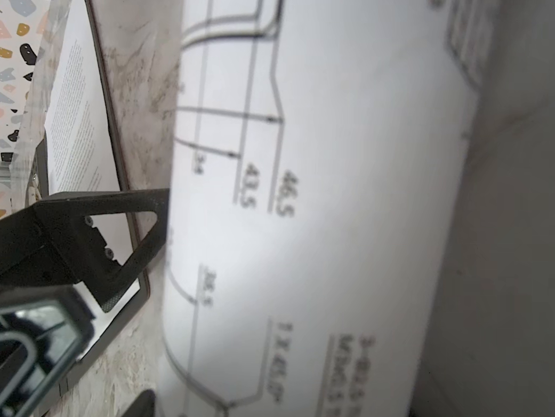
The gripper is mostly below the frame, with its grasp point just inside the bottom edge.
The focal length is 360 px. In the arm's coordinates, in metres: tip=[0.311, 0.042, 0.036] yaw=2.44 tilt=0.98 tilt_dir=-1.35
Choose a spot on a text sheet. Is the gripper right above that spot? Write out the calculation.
Text sheet: pixel (77, 118)
Going straight down, the gripper lands at: (325, 380)
Error right in the picture: about -0.301 m
Error up in the picture: about 0.141 m
Picture right, in the arm's axes = (cos(yaw), sin(yaw)) = (cos(2.44), sin(2.44)) = (-0.764, 0.645)
Picture up, in the arm's axes = (-sin(yaw), cos(yaw)) = (-0.645, -0.764)
Move = error right * picture right + error up * picture up = -0.301 * (-0.764, 0.645) + 0.141 * (-0.645, -0.764) = (0.139, -0.302) m
Goal = tip + move = (0.311, 0.042) + (0.139, -0.302) = (0.450, -0.260) m
Distance to move = sqrt(0.139^2 + (-0.302)^2) = 0.332 m
Lined up (within 0.02 m)? 0.332 >= 0.02, so no
